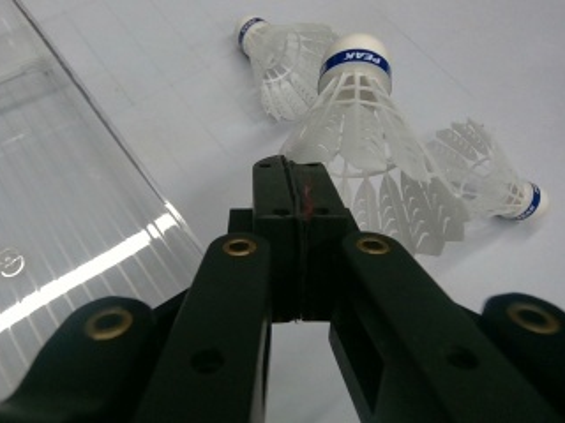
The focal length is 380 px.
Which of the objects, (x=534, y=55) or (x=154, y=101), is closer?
(x=154, y=101)

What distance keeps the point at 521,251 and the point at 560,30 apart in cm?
21.5

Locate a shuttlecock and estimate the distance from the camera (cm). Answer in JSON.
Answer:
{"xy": [368, 133], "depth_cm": 13.6}

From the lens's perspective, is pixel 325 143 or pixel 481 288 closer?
pixel 325 143

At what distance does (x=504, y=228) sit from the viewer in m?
0.252

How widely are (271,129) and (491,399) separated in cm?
22.7

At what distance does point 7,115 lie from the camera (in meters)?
0.237

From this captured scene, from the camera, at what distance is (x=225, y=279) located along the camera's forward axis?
69 millimetres

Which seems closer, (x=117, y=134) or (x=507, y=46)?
(x=117, y=134)

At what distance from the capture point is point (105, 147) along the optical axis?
0.237 metres

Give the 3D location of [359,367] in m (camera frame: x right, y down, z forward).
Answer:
(0.015, 0.031, 0.077)

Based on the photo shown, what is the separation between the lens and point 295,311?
0.091 metres

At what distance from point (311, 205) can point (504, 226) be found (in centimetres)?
20.9

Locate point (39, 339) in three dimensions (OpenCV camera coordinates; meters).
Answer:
(-0.124, 0.066, 0.188)

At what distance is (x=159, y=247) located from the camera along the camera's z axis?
21.7 cm

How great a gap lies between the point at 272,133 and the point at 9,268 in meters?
0.175

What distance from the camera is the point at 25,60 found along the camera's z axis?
255 millimetres

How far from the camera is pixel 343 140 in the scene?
13.3 centimetres
